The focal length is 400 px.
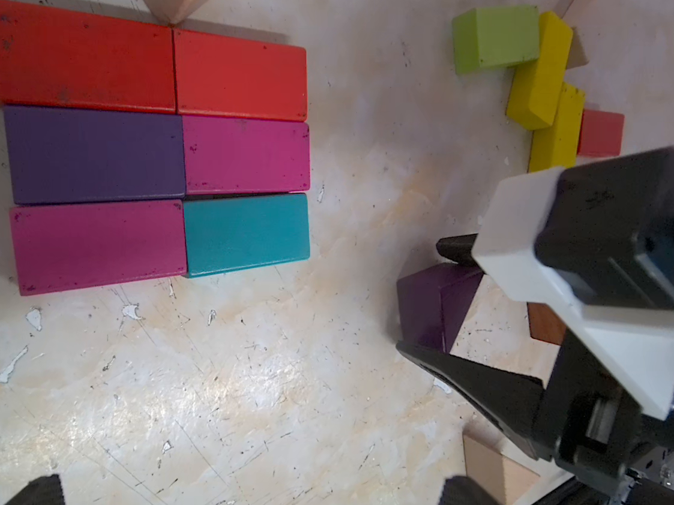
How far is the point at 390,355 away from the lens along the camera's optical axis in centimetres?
25.5

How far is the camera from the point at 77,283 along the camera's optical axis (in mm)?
127

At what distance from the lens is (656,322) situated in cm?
13.1

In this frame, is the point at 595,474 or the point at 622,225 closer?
the point at 622,225

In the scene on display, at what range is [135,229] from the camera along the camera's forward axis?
13.9 centimetres

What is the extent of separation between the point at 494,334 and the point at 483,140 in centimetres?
12.8

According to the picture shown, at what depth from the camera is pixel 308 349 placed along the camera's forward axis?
21.5 cm

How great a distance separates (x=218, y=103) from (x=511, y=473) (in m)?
0.29

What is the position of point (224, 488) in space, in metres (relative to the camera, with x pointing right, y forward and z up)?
(-0.056, 0.188, -0.111)

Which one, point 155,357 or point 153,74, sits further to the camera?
point 155,357

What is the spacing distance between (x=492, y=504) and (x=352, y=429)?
0.16 metres

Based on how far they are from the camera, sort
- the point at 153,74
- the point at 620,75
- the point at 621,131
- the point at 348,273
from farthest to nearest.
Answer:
the point at 620,75
the point at 621,131
the point at 348,273
the point at 153,74

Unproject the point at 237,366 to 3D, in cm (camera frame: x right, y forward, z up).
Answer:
(-4.9, 18.8, -5.2)

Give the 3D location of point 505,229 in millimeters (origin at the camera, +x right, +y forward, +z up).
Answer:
(50, 142, 6)

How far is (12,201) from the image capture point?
0.12 metres

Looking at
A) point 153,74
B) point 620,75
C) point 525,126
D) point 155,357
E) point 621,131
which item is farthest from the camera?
point 620,75

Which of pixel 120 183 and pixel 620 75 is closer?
pixel 120 183

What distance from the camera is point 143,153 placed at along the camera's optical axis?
140 mm

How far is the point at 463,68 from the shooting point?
26.6 centimetres

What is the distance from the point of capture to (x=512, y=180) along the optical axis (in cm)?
15.1

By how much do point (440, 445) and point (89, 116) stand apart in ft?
0.93

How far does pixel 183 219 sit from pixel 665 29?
479mm

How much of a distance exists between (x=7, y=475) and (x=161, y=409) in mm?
62
